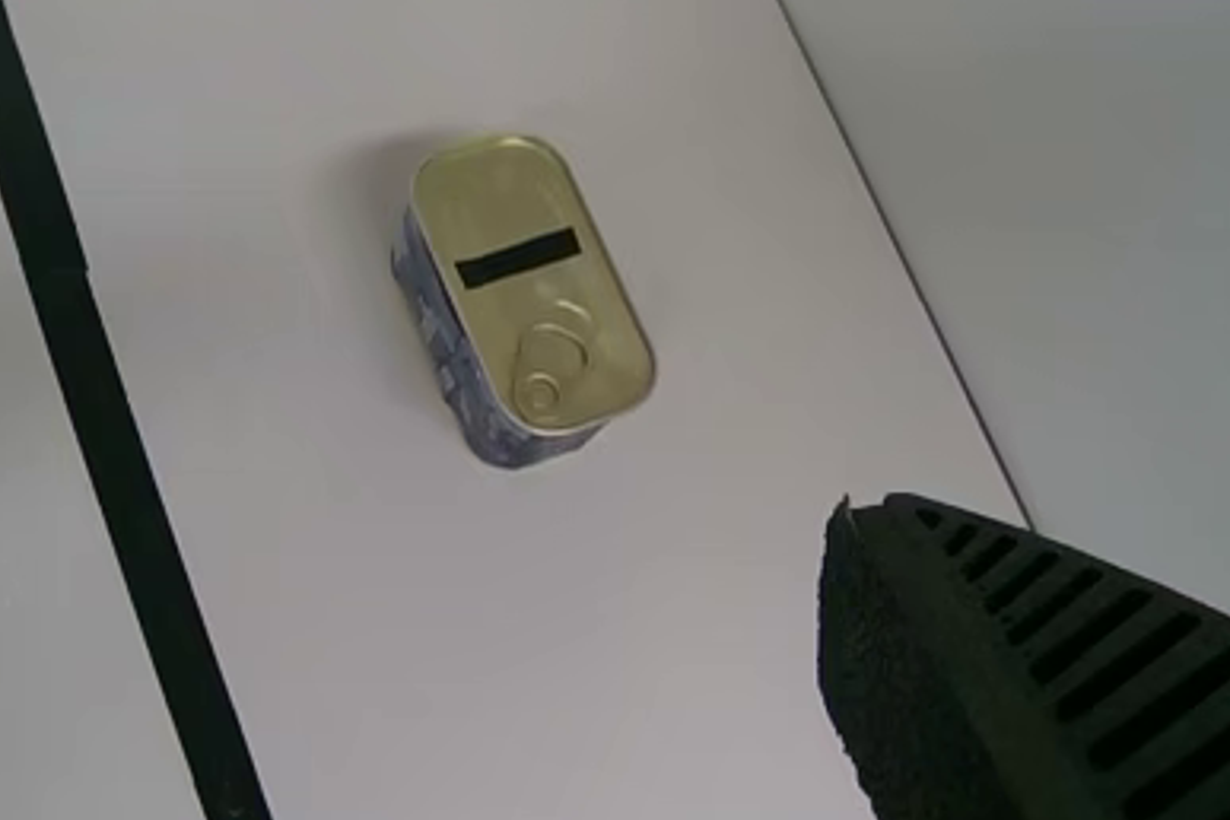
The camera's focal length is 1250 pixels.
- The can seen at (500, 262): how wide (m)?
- About 0.065 metres, judging by the image.
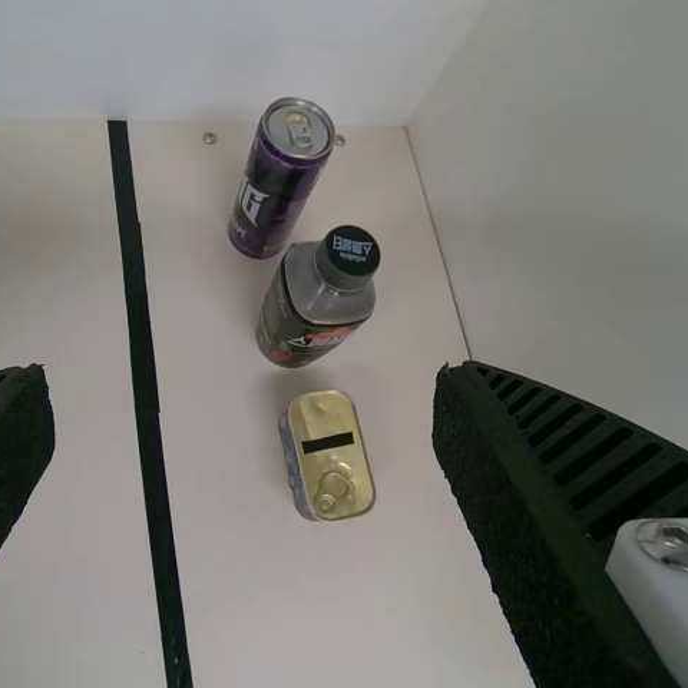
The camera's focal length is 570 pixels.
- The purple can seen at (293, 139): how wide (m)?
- About 0.054 metres, judging by the image.
